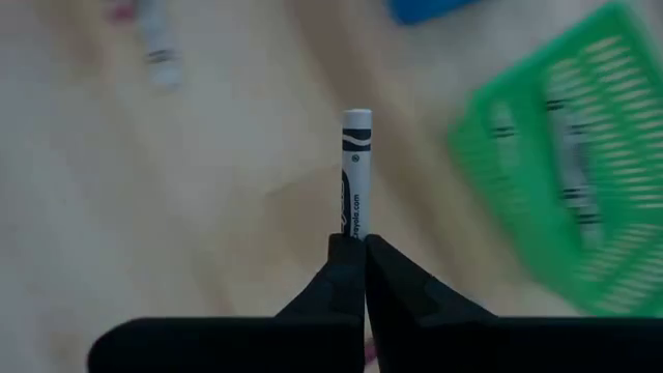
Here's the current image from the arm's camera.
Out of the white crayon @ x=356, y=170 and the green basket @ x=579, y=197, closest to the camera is the white crayon.
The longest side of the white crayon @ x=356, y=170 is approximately 4 centimeters.
